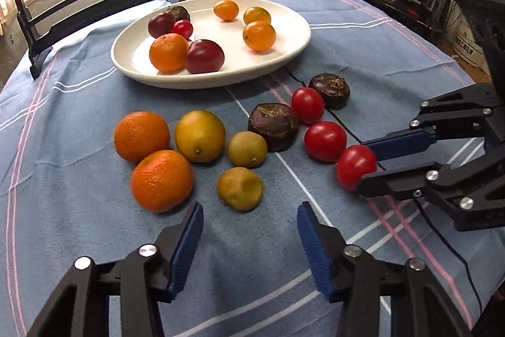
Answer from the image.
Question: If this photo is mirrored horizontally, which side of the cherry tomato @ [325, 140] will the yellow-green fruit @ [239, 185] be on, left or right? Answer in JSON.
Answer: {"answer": "right"}

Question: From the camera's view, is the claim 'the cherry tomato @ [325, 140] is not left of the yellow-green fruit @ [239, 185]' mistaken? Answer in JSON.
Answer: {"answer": "no"}

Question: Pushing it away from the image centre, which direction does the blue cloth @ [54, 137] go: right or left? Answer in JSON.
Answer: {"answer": "left"}

